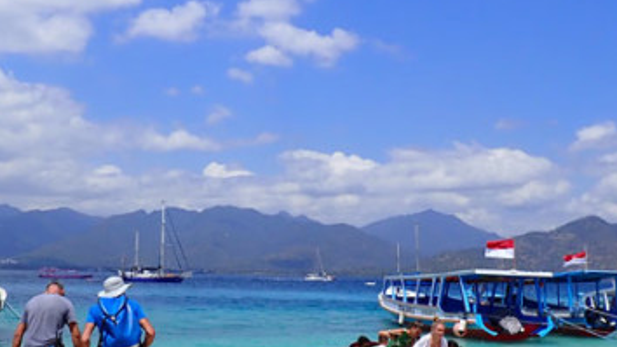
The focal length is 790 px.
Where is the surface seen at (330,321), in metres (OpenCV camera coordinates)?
(1.25, 9.04, 48.65)

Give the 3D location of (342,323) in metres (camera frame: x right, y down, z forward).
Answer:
(1.92, 8.87, 47.31)

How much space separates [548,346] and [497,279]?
3.86 metres

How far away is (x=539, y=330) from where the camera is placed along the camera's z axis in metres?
32.2

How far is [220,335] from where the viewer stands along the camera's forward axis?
34.9m

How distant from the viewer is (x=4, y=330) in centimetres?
3341

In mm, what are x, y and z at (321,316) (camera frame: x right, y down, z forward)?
(806, 9750, 54323)

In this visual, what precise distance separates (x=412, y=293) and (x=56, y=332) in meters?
37.1

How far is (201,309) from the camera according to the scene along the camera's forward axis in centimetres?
5822

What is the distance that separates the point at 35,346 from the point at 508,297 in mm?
29946

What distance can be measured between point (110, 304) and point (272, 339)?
2617 centimetres

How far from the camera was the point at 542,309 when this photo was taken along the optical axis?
35.2 meters

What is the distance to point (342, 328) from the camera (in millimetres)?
42173

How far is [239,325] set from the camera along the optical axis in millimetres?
42405

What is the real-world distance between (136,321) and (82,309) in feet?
160

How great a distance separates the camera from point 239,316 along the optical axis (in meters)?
50.8

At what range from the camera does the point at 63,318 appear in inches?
335

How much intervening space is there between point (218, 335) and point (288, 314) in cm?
2027
